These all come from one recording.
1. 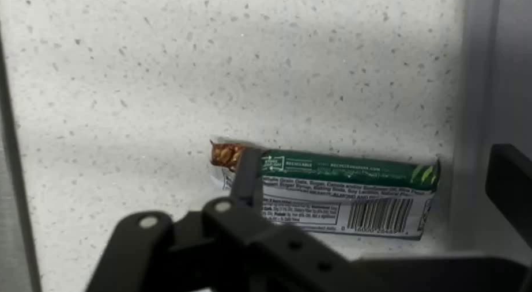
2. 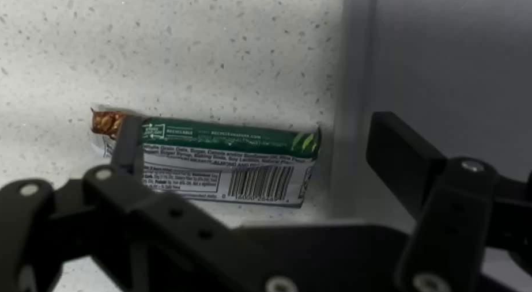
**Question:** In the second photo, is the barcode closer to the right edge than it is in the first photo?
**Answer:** No.

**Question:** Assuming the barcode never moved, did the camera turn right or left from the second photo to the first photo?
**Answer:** Left.

